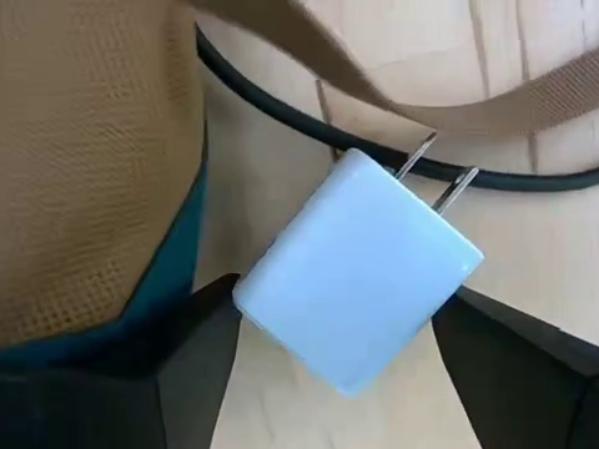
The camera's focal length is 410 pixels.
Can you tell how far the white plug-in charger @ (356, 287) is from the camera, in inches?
Around 3.3 inches.
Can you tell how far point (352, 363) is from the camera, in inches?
Around 3.4 inches.
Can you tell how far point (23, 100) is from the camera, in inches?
Around 2.7 inches.
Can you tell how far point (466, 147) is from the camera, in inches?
Around 4.8 inches.
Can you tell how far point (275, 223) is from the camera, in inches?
Around 4.8 inches.
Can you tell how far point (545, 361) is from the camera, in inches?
Around 2.5 inches.
